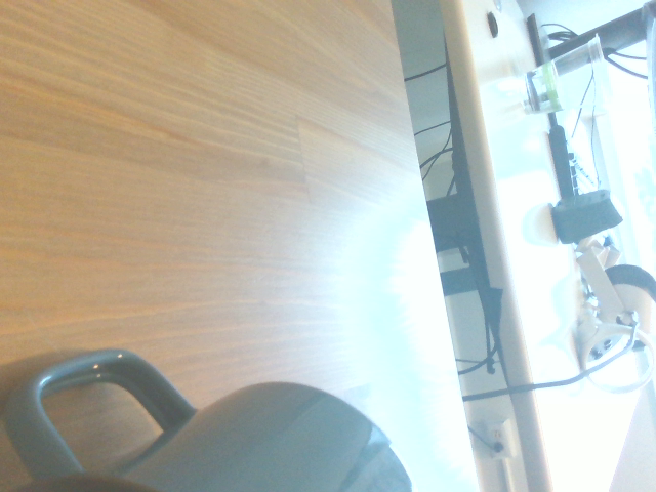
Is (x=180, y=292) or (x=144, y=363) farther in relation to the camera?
(x=180, y=292)

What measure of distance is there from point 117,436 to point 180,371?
0.032 m

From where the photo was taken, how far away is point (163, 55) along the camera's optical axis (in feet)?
0.754

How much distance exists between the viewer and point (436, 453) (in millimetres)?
387

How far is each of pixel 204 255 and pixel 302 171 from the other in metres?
0.095

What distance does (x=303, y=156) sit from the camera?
1.021ft

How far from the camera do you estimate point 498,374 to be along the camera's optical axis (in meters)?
0.641

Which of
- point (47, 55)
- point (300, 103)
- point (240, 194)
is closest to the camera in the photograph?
point (47, 55)

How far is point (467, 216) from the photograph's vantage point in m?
0.640

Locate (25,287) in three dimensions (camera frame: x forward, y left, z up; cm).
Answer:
(16.3, 7.8, -0.9)

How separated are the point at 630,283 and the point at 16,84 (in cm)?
101.4

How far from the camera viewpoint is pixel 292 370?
0.265 metres

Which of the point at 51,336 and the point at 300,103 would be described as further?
the point at 300,103

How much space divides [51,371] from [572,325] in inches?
32.68

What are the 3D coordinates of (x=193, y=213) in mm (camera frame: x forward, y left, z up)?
(227, 48, 15)

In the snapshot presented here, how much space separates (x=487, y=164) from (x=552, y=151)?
486 millimetres

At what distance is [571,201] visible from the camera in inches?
35.91

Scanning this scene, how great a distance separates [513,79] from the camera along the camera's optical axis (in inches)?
32.49

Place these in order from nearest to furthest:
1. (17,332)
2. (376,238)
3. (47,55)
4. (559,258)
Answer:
(17,332) → (47,55) → (376,238) → (559,258)

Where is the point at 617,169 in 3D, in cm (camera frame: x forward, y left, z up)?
(179.2, -83.7, 24.0)

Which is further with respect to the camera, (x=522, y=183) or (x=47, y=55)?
(x=522, y=183)

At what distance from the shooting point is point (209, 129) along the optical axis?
24.6 centimetres

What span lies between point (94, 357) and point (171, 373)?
0.041 m
